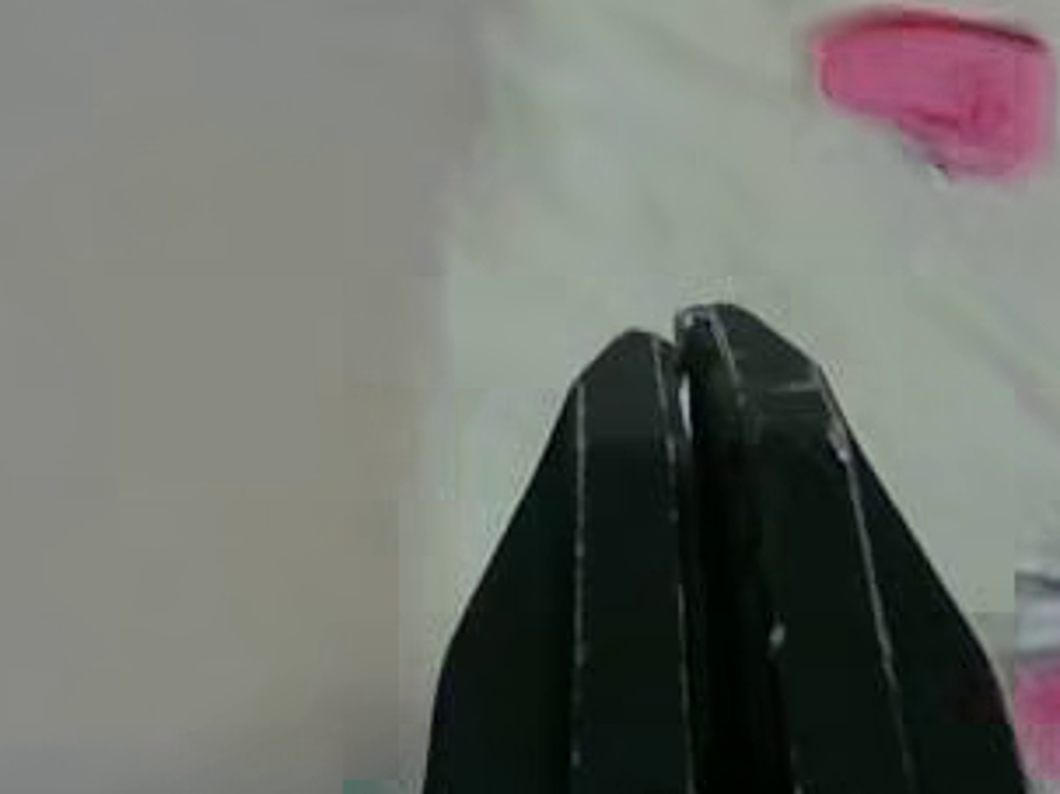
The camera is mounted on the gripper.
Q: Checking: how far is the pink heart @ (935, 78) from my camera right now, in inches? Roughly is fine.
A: 16 in
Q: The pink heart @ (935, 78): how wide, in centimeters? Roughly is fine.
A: 7 cm
